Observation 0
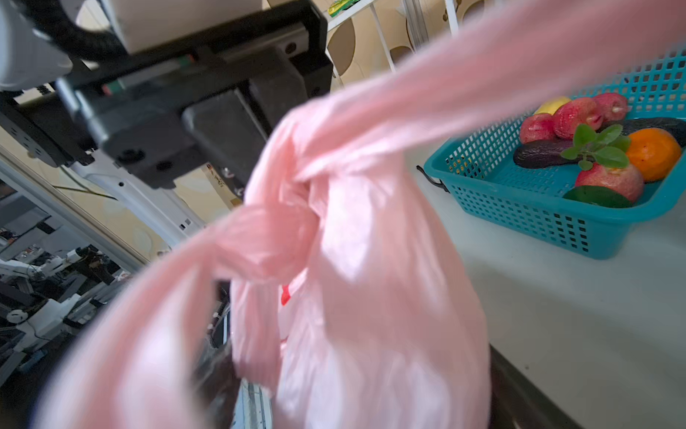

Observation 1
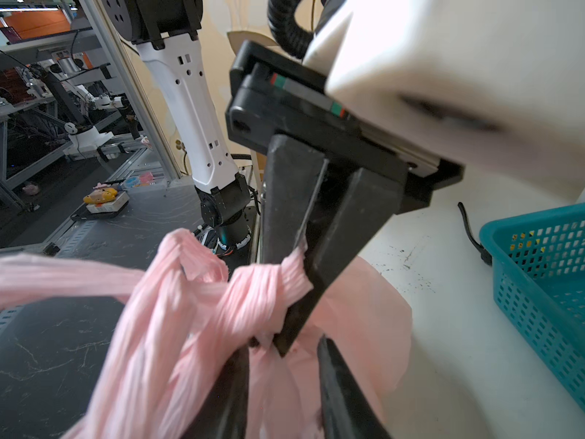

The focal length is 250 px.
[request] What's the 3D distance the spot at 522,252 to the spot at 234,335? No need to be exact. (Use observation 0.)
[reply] 37 centimetres
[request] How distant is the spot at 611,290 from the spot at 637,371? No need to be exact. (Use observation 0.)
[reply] 7 centimetres
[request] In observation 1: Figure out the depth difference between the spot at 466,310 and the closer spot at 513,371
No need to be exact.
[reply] 6 centimetres
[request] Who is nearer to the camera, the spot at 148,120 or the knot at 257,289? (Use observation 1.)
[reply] the knot at 257,289
